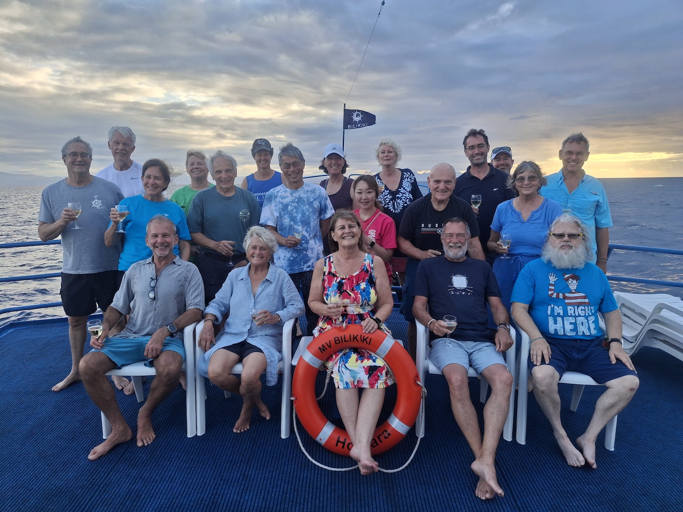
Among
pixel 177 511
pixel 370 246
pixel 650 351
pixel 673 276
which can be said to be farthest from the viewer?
pixel 673 276

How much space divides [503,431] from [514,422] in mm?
256

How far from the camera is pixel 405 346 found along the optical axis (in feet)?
11.7

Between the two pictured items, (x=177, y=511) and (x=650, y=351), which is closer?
(x=177, y=511)

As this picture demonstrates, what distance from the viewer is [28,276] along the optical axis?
3.66 meters

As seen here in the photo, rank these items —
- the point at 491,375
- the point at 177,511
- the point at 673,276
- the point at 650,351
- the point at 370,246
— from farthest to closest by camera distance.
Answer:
the point at 673,276 > the point at 650,351 > the point at 370,246 > the point at 491,375 > the point at 177,511

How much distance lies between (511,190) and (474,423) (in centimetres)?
192

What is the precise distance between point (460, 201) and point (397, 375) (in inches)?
53.2

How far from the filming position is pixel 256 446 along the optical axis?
2.24 m

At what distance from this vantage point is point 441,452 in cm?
218

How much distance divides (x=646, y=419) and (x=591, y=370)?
2.49 ft

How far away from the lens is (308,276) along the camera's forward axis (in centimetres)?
296

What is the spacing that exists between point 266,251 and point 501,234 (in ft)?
5.39

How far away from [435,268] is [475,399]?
1.06 meters

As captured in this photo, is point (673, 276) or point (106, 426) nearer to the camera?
point (106, 426)

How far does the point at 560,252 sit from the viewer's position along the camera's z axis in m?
2.34

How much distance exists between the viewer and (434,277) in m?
2.51

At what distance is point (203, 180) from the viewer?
3.47m

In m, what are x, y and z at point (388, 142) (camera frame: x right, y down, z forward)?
(0.43, -1.03, 3.47)

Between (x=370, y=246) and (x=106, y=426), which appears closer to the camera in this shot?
(x=106, y=426)

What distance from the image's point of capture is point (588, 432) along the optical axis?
2127 millimetres

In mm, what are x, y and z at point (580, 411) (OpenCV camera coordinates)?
(1613, 1050, 2588)

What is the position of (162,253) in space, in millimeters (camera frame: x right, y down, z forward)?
(-1133, -18, 2430)
